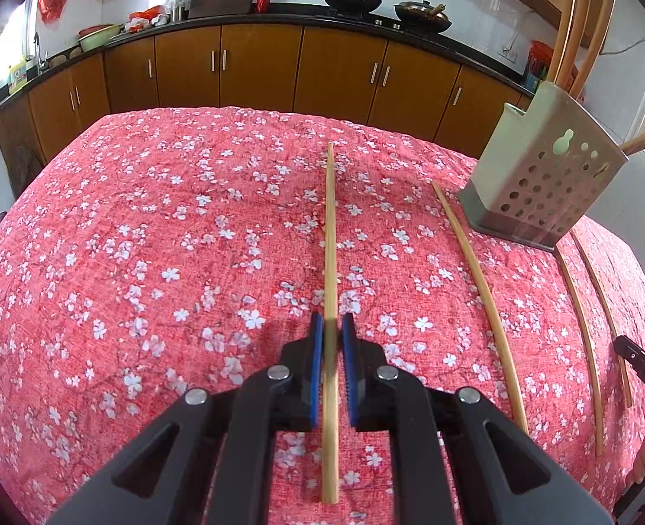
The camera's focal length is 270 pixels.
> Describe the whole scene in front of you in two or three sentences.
My gripper is over a table covered with a red cloth patterned with small white flowers, with a thin wooden stick between its jaws. More sticks lie on the cloth to the right, near a pale holder with holes in it that has sticks standing in it. Behind the table is a kitchen counter with brown cupboards and a dark top.
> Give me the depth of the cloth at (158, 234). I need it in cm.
14.8
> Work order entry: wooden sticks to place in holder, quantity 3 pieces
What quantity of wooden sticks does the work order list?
3 pieces
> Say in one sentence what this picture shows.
It shows a robot gripper around a wooden stick on a flowery red tablecloth in a kitchen, with more sticks and a perforated holder to the right.
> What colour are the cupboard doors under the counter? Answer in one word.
Brown
